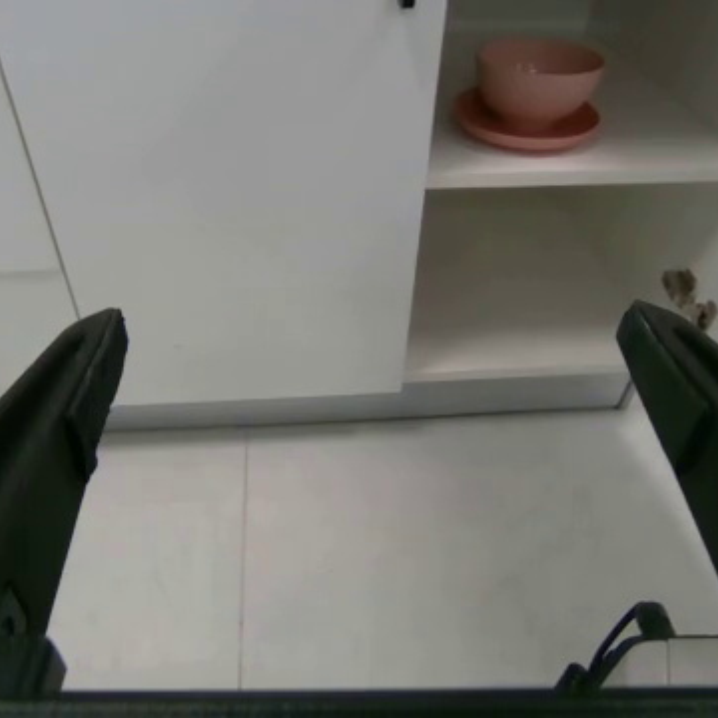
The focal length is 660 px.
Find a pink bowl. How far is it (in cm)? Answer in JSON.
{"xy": [529, 98], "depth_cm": 73.5}
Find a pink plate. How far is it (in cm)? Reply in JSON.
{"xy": [481, 122], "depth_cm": 76.2}
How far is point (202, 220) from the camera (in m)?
0.685
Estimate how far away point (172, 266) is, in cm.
71.8
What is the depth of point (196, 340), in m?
0.786
